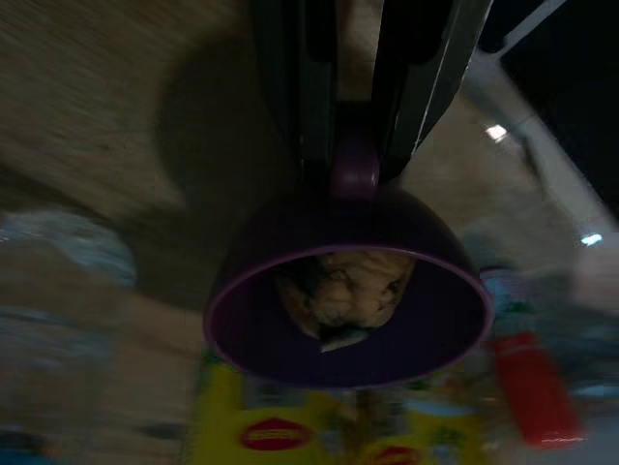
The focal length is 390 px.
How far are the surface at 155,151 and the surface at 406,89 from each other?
approximately 0.129 m

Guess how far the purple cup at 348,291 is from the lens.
approximately 0.129 m

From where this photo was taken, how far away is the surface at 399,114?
approximately 0.072 m

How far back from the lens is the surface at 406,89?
approximately 0.068 m

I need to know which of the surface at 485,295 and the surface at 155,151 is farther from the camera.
the surface at 155,151

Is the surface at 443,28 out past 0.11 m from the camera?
no

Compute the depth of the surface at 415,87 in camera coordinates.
approximately 0.068 m

